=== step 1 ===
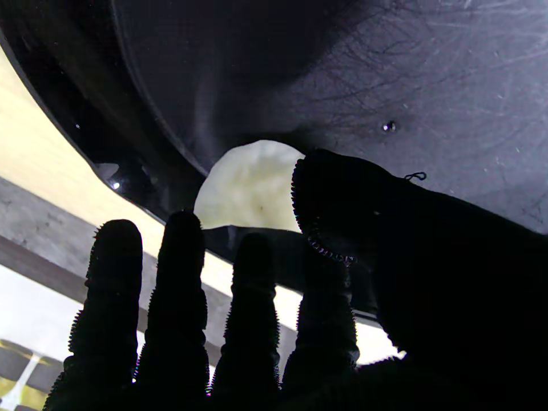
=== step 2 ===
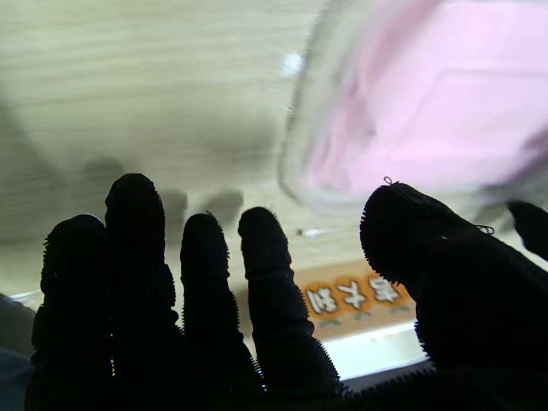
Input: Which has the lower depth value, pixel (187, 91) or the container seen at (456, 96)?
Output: pixel (187, 91)
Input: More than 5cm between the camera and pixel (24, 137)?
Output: yes
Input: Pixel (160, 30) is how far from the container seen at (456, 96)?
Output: 12.2cm
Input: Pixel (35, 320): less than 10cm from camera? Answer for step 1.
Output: no
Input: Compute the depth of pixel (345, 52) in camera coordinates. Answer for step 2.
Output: 11.2cm
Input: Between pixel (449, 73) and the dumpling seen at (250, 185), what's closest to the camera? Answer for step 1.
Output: pixel (449, 73)
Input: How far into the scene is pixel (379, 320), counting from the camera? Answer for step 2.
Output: 20.8cm
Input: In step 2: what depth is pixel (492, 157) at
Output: 18.2cm
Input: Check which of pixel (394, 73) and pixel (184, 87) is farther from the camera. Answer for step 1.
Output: pixel (184, 87)
